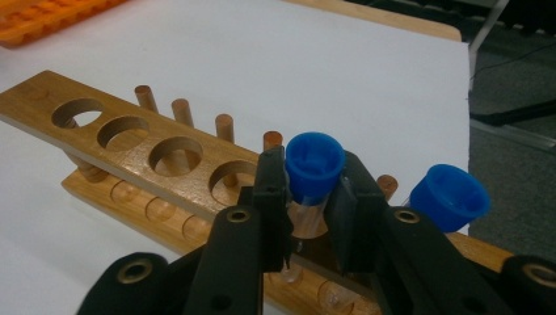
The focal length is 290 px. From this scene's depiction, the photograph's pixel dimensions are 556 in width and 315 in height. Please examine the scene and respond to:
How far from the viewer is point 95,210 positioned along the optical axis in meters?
0.199

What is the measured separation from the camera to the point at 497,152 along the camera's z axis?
42.91 inches

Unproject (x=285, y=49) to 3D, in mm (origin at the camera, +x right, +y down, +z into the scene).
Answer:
(9, -130, 344)

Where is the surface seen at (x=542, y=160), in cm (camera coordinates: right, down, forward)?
(100.5, 1.4, 107.5)

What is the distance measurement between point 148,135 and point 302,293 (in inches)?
4.34

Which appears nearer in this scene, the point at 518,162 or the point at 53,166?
the point at 53,166

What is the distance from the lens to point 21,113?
0.136 meters

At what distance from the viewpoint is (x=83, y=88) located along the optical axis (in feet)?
0.493

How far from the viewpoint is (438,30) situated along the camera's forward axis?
0.432 m

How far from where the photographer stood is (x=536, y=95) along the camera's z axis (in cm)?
134.1

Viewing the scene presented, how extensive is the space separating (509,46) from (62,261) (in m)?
2.165

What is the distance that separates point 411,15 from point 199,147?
2.035 meters

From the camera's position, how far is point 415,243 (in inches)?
2.38

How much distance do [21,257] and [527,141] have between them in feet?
4.931

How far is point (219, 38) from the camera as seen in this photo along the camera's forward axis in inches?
13.85

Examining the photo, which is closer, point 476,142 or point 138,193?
point 138,193

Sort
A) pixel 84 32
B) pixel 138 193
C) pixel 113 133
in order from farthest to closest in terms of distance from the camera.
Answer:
pixel 84 32, pixel 138 193, pixel 113 133

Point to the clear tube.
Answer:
(308, 219)
